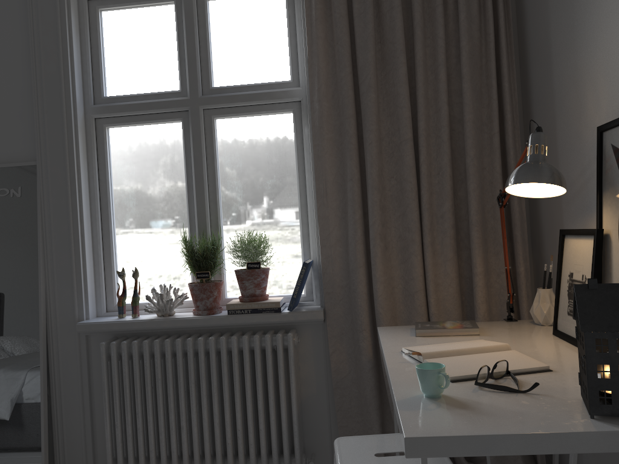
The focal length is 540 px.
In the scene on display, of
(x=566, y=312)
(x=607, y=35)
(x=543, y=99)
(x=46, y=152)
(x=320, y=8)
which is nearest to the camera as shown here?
(x=607, y=35)

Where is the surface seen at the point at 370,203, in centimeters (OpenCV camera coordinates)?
(25, -11, 215)

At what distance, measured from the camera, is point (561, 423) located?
958mm

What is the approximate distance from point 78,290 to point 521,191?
6.20 feet

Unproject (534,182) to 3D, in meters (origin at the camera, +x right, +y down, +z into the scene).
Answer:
(0.62, -0.13, 1.48)

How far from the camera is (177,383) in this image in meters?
2.33

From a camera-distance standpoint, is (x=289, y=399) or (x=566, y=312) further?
(x=289, y=399)

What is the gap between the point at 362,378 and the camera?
7.15 feet

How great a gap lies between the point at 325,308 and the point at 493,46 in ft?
4.15

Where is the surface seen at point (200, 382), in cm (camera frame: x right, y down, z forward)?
(-45, 64, 224)

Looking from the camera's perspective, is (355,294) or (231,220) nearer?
(355,294)

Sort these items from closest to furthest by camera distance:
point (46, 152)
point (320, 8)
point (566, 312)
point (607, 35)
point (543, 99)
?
point (607, 35) < point (566, 312) < point (543, 99) < point (320, 8) < point (46, 152)

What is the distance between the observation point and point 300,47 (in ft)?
7.91

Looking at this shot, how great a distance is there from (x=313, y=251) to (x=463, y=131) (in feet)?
2.70

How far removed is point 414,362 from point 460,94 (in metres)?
1.24

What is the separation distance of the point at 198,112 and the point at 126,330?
3.37 ft

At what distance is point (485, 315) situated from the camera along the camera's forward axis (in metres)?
2.07

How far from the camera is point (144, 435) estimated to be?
90.6 inches

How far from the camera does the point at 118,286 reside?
7.98 ft

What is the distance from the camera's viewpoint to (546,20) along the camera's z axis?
1.94 metres

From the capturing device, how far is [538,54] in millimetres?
2037

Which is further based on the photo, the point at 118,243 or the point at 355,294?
the point at 118,243

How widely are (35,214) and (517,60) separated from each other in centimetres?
221
